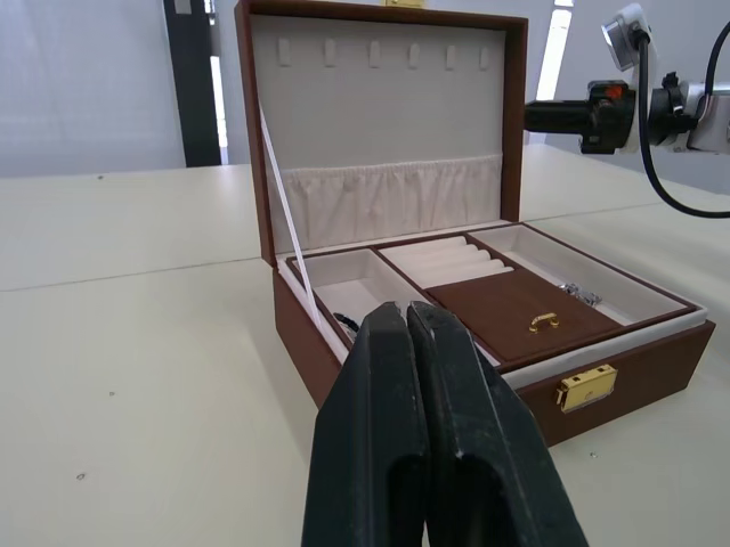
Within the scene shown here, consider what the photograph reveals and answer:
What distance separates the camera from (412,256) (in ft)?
1.056

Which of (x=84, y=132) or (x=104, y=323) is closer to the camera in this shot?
(x=104, y=323)

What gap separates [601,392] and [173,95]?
844mm

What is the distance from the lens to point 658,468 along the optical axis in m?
0.226

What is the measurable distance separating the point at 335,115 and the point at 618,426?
0.272 metres

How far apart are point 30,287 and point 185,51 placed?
1.824 feet

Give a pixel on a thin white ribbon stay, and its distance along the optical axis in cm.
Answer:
(283, 199), 29.4 cm

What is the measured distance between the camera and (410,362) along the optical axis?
0.072 meters

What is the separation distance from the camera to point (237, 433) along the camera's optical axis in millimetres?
243

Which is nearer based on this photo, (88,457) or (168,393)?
(88,457)

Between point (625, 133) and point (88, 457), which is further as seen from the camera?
point (625, 133)

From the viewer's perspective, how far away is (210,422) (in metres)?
0.249

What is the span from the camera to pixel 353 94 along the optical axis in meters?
0.330

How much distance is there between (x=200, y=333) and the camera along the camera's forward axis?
328 millimetres

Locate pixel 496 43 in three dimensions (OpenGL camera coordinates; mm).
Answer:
(108, 187, -366)

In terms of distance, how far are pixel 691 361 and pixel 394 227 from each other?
21.9cm

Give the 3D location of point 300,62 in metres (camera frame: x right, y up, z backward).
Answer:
(-0.045, 0.145, -0.308)

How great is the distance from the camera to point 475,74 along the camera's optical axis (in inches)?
14.47
